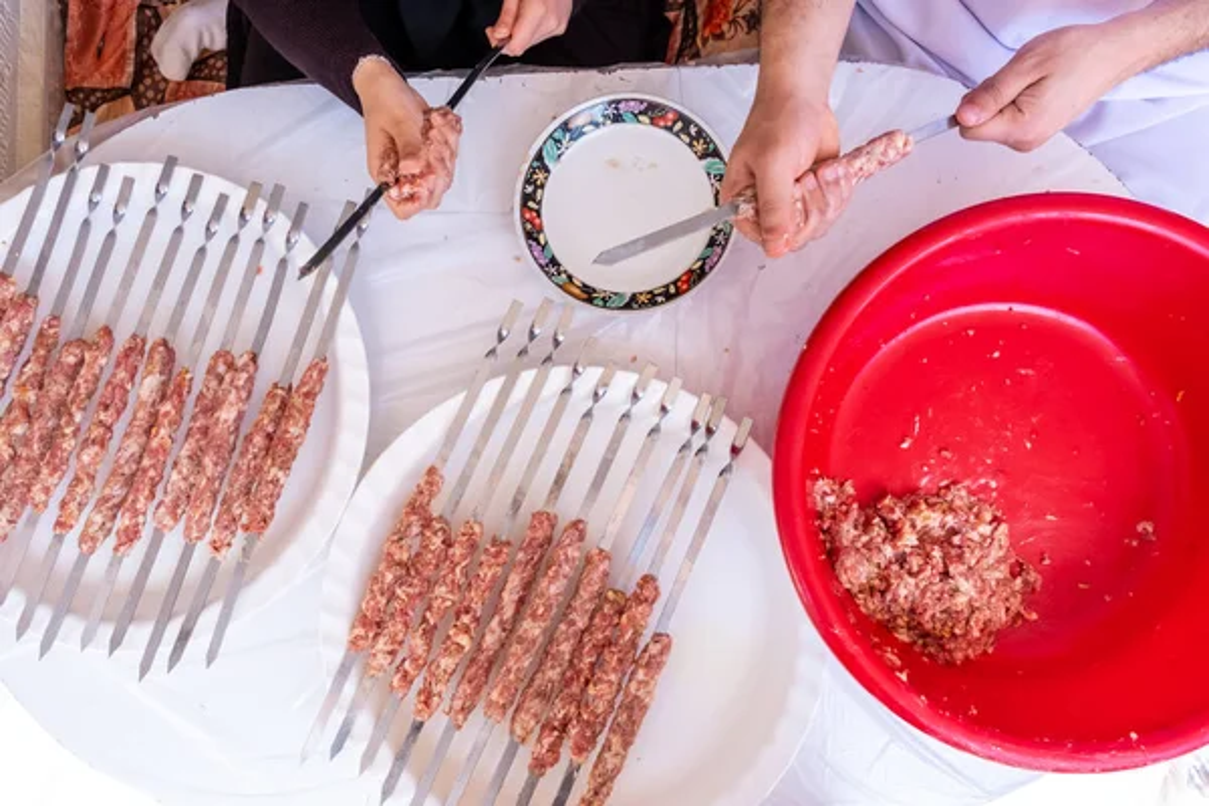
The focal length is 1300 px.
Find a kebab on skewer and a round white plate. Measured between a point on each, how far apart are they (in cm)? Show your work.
Kebab on skewer: pixel (212, 438), depth ~ 112.4 cm
Round white plate: pixel (621, 200), depth ~ 114.3 cm
Offset across the image ~ 41.0 cm
Depth offset = 114.3 - 112.4 = 1.9 cm
Distance = sqrt(offset across the image**2 + depth offset**2) = sqrt(41.0**2 + 1.9**2) = 41.0 cm
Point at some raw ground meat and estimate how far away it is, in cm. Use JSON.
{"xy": [927, 567], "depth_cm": 108.3}
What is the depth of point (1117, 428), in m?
1.139
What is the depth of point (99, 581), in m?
1.131
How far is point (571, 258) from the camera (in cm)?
114.1
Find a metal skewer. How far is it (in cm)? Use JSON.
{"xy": [168, 335], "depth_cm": 115.4}
